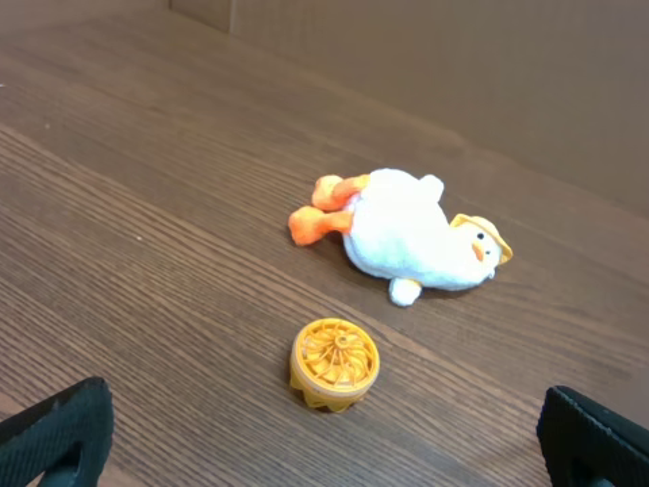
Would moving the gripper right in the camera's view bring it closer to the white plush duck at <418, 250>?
Yes
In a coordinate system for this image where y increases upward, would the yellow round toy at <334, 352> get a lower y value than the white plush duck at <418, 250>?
Yes
